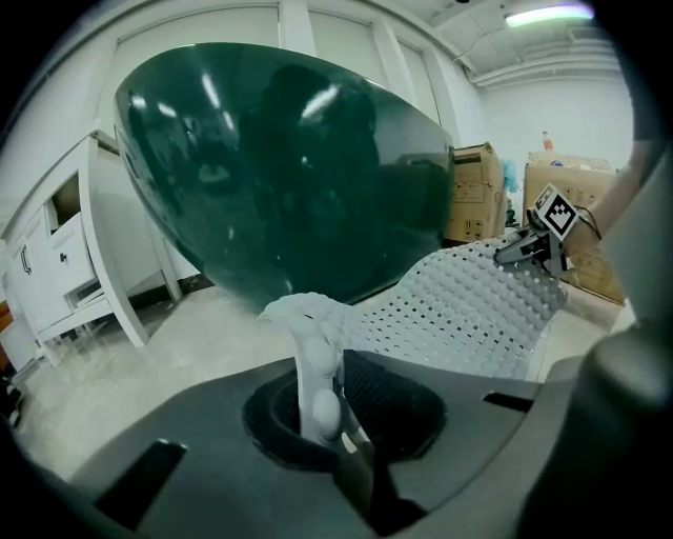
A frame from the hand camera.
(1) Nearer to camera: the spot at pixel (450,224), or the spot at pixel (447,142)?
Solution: It's the spot at pixel (447,142).
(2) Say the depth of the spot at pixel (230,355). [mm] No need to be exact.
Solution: Looks like 318 mm.
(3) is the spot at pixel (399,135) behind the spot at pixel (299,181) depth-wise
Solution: Yes.
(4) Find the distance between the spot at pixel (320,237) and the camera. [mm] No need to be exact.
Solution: The depth is 314 mm.
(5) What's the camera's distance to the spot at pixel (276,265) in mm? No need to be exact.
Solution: I'd say 308 mm.
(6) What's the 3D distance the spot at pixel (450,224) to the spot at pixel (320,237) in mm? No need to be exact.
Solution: It comes to 791 mm.
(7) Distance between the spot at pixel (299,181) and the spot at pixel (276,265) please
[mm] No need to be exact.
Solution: Estimated: 166 mm.
